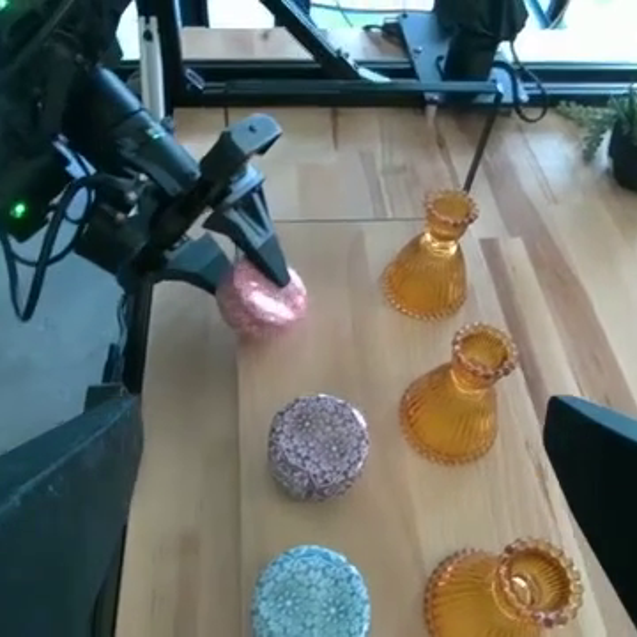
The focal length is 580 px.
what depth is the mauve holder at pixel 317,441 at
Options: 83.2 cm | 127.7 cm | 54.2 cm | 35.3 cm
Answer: 35.3 cm
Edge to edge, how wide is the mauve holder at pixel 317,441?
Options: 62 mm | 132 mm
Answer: 62 mm
